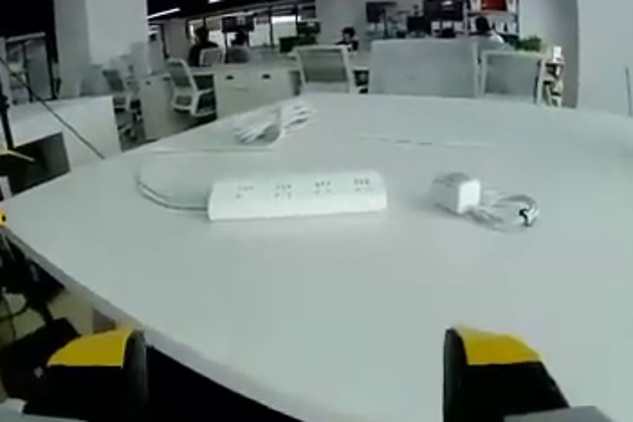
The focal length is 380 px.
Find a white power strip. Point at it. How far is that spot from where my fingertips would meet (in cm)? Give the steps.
Where the fingertips would meet: pixel (326, 327), depth ~ 12.8 cm
White power strip: pixel (273, 197), depth ~ 43.1 cm
Forward = object depth - fingertip depth = 43.1 - 12.8 = 30.3 cm
Right of the fingertips ~ -3.5 cm
Down from the fingertips ~ -2.7 cm
Straight-line distance = sqrt(forward**2 + right**2 + down**2) = sqrt(30.3**2 + (-3.5)**2 + (-2.7)**2) = 30.6 cm
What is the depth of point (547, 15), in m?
4.442
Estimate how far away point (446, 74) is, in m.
1.373
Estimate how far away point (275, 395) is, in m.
0.203
